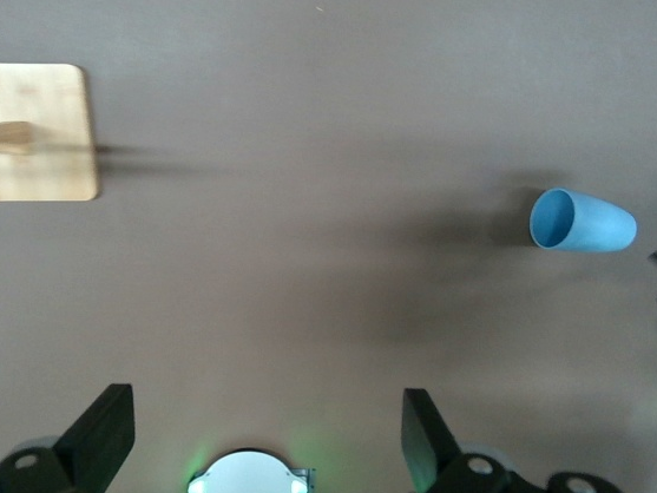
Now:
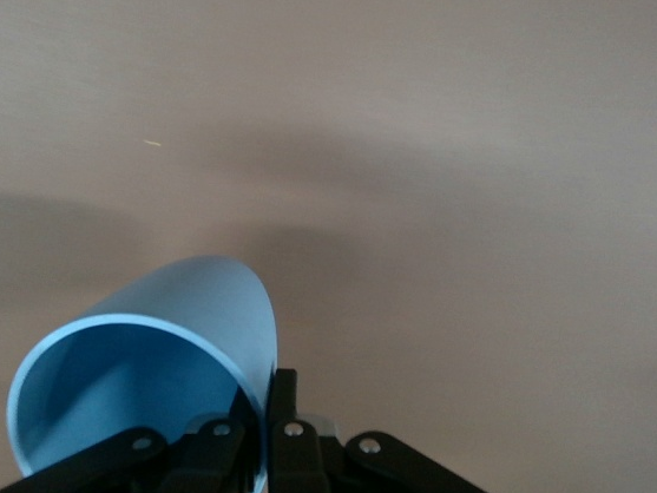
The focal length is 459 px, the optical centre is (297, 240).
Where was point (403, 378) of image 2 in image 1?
[491, 162]
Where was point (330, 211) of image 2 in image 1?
[431, 42]
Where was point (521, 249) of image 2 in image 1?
[574, 59]
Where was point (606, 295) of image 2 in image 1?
[655, 92]
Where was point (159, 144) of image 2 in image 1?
[325, 9]
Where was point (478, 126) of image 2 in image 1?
out of view
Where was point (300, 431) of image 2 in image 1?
on the gripper
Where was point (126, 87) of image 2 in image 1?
out of view
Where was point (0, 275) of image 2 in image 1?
[244, 98]
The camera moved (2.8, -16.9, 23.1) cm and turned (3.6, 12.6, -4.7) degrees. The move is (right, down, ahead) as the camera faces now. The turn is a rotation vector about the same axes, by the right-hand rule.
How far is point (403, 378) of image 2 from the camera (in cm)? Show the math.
Same point in image 1: (491, 162)
Lens distortion: small
With the camera's turn undone = (491, 162) rotated by (-3.6, -12.6, 4.7) degrees = (384, 207)
Parallax in y = 207 − 378 = -171 px
Pixels from centre = 207 − 240 = -33 px
Depth = (focal length × move down − pixels from centre × move ahead) ÷ parallax = (459 × (-16.9) − (-33) × 23.1) ÷ (-171) = (-7757.1 − (-762.3)) ÷ (-171) = -6994.8 ÷ (-171) = 40.9 cm
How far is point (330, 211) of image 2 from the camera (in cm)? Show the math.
Same point in image 1: (431, 42)
Lens distortion: small
With the camera's turn undone = (431, 42) rotated by (-3.6, -12.6, 4.7) degrees = (338, 89)
Parallax in y = 89 − 211 = -122 px
Pixels from centre = 89 − 240 = -151 px
Depth = (focal length × move down − pixels from centre × move ahead) ÷ parallax = (459 × (-16.9) − (-151) × 23.1) ÷ (-122) = (-7757.1 − (-3488.1)) ÷ (-122) = -4269 ÷ (-122) = 35.0 cm
